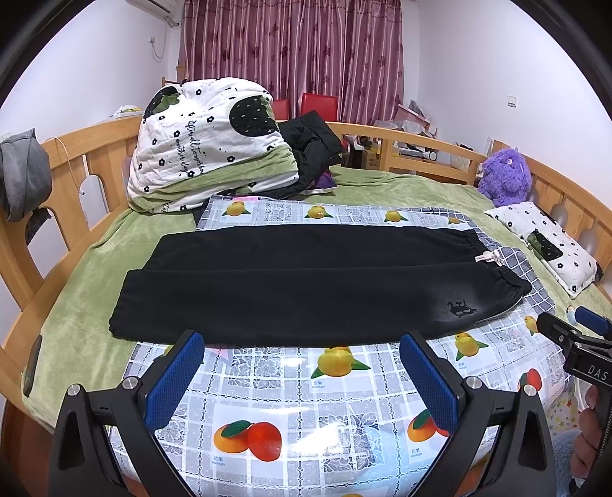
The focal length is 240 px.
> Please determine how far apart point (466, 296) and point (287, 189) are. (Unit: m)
Around 0.618 m.
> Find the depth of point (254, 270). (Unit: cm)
Somewhere near 44.3 cm.
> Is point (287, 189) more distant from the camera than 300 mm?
Yes.
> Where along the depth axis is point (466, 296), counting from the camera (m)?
It's roughly 0.413 m from the lens.
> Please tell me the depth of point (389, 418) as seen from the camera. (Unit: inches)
That's 9.7 in.
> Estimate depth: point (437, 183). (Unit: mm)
Estimated at 1106 mm.
